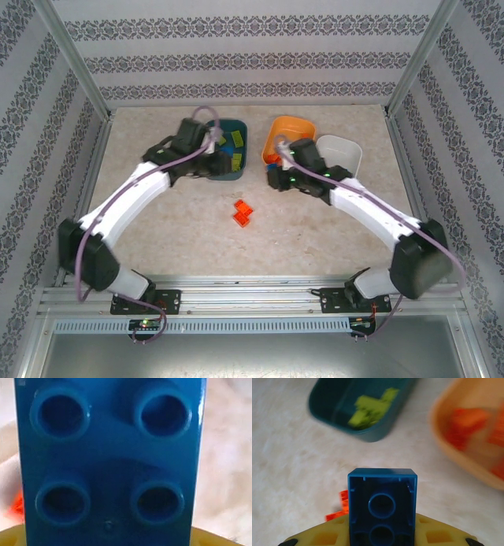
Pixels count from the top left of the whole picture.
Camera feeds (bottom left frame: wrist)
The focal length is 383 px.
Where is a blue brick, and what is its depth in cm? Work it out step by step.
Pixel: (110, 462)
Endpoints: (23, 489), (194, 489)
Size in pixels = 194 - 23 = 171 px
Actual size: about 3.2 cm
Depth = focal length * actual size / size in pixels = 383 * 3.2 / 171 = 7.2 cm
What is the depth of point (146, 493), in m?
0.072
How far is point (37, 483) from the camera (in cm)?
7.1
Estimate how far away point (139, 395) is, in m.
0.064
